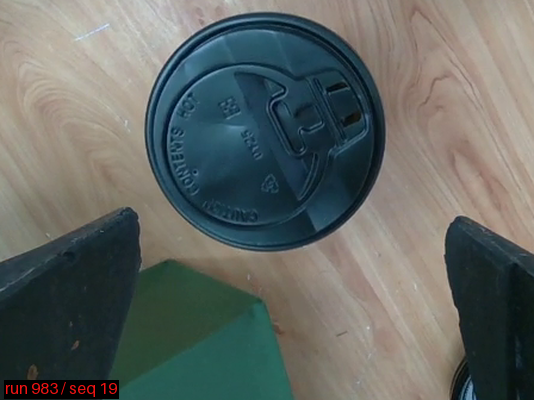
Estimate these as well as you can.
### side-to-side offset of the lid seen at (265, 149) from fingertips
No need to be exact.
0.01 m left.

